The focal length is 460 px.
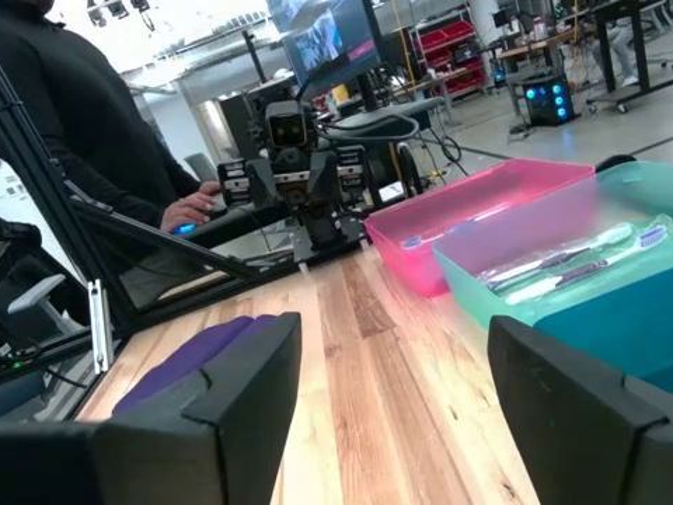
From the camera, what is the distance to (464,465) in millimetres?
296

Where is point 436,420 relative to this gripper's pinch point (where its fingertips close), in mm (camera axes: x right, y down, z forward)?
(62, 109, 233)

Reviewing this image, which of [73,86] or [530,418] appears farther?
[73,86]

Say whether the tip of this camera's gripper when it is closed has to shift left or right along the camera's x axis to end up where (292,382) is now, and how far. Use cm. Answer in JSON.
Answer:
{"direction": "left", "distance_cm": 2.4}

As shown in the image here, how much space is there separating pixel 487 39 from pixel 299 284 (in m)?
5.21

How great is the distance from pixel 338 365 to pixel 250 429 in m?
0.40

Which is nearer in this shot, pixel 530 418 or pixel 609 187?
pixel 530 418

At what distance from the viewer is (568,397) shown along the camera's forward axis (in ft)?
0.24

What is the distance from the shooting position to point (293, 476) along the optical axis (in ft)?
1.12

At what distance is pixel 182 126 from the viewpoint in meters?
4.73

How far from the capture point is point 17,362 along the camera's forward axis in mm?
776

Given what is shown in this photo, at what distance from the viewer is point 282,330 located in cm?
9.4

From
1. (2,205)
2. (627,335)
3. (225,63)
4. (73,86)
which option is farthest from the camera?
(225,63)

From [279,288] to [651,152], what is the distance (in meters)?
3.47

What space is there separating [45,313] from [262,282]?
144.0cm

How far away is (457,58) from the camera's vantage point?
5282 millimetres

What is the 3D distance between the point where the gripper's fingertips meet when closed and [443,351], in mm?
330

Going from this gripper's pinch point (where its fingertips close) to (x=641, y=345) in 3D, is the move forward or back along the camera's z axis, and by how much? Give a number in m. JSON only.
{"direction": "forward", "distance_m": 0.192}

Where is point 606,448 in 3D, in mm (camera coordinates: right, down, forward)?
(39, 28, 63)

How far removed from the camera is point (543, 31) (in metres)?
4.69

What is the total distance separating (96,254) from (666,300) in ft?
2.42

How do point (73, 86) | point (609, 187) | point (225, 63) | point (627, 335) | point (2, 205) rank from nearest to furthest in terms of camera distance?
point (627, 335) < point (609, 187) < point (73, 86) < point (2, 205) < point (225, 63)

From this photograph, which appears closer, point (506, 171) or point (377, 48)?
point (506, 171)

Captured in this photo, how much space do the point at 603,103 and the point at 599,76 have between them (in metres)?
0.39

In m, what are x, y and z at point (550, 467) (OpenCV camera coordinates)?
(0.038, 0.038, 0.078)

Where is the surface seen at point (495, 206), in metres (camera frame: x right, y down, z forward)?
(0.255, -0.073, 0.717)

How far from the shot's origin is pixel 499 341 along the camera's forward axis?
9.8 cm
